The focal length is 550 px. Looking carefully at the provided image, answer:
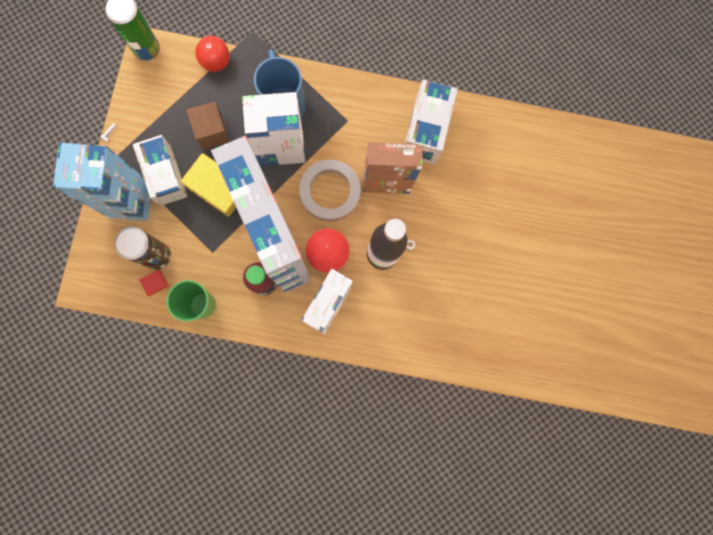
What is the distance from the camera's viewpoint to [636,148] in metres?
1.08

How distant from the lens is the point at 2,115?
1749 mm

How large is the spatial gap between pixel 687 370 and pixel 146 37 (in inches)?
45.98

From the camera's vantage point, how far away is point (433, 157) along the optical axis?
1029 mm

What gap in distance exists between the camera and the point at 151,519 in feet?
5.26

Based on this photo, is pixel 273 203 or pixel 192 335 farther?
pixel 192 335

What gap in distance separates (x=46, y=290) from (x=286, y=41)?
108.4 cm

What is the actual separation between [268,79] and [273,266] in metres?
0.45

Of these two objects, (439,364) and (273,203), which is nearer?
(273,203)

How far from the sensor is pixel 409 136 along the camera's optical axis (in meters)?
0.99

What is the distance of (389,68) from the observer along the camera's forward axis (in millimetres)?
1816

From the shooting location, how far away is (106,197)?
2.844 ft

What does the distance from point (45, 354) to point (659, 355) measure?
1.62 meters

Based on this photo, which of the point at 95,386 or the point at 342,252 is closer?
the point at 342,252

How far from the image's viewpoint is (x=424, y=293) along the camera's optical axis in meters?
1.03

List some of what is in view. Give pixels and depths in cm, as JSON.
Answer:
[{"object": "box", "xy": [327, 301], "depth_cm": 85.8}, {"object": "block", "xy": [208, 126], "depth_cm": 100.1}, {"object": "sponge", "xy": [209, 185], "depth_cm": 100.3}]

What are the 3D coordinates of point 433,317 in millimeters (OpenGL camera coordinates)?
(143, -93, -1026)

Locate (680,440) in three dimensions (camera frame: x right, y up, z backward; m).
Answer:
(0.985, -0.527, -1.686)
